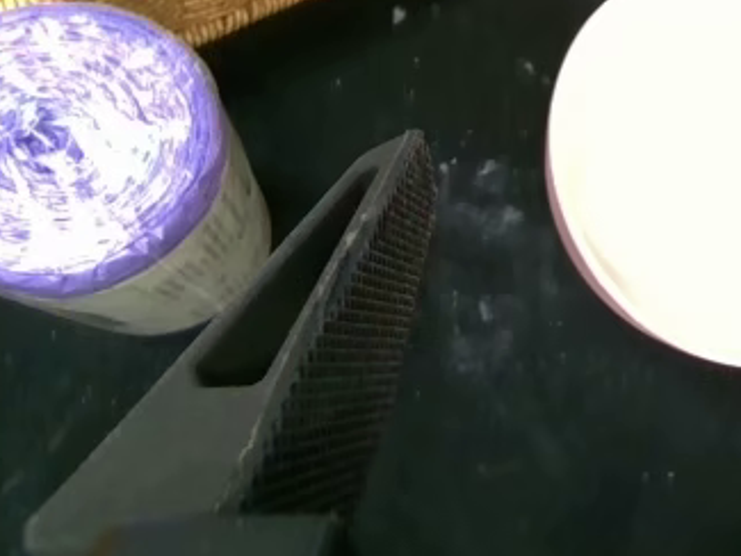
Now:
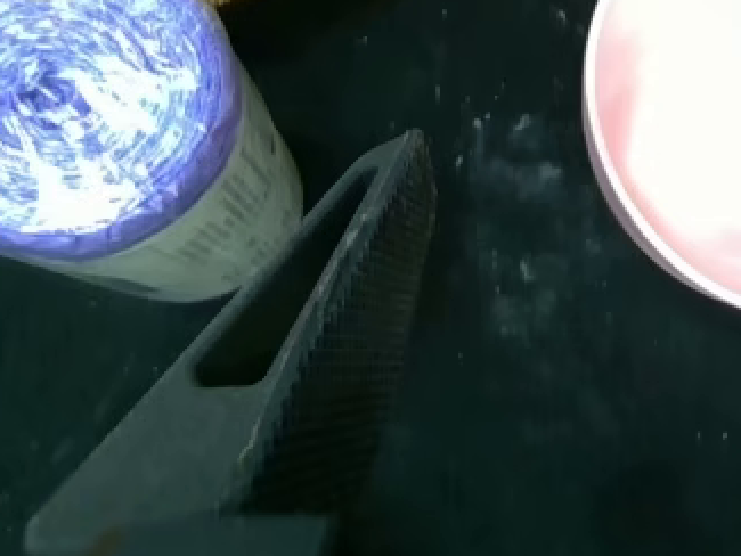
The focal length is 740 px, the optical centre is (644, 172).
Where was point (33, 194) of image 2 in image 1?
[25, 235]
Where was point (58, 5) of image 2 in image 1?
[58, 57]
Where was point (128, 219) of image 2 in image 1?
[115, 260]
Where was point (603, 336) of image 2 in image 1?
[556, 376]
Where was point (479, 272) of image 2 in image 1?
[439, 311]
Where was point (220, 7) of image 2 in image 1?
[203, 54]
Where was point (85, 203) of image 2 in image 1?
[74, 244]
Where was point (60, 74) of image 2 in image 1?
[56, 121]
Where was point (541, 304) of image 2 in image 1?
[498, 343]
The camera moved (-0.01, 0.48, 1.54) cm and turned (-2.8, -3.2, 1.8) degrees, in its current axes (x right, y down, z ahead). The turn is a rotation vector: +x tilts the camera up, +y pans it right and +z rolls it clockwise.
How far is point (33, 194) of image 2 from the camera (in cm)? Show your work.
Same point in image 1: (25, 235)
Lens distortion: too large to triangulate
Depth by eye: about 13.5 cm
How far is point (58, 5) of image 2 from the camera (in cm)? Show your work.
Same point in image 1: (58, 57)
Lens distortion: too large to triangulate
Depth by eye: about 14.4 cm
